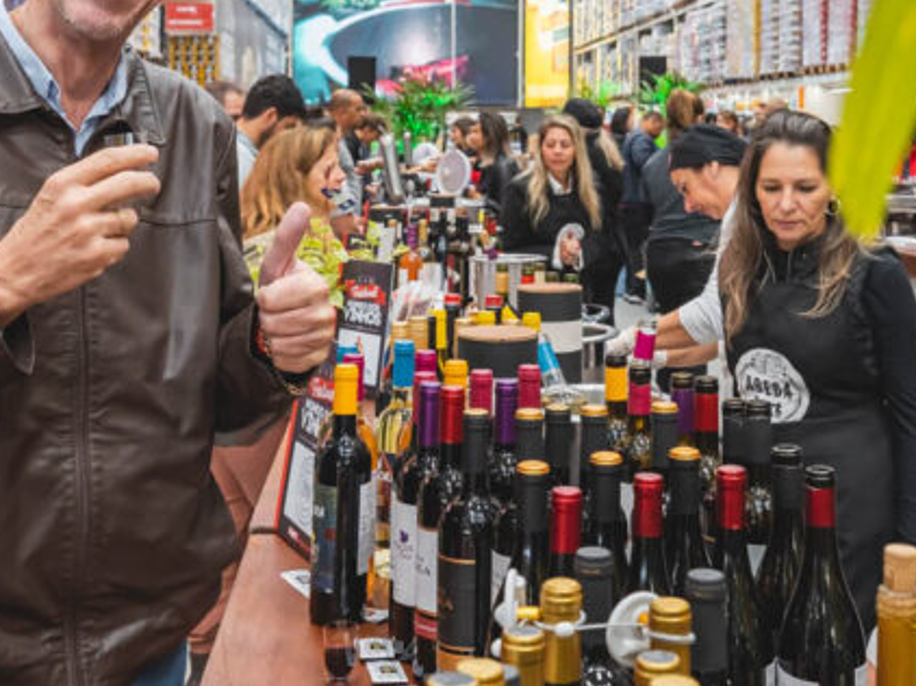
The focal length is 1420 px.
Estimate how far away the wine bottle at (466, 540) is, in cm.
183.7
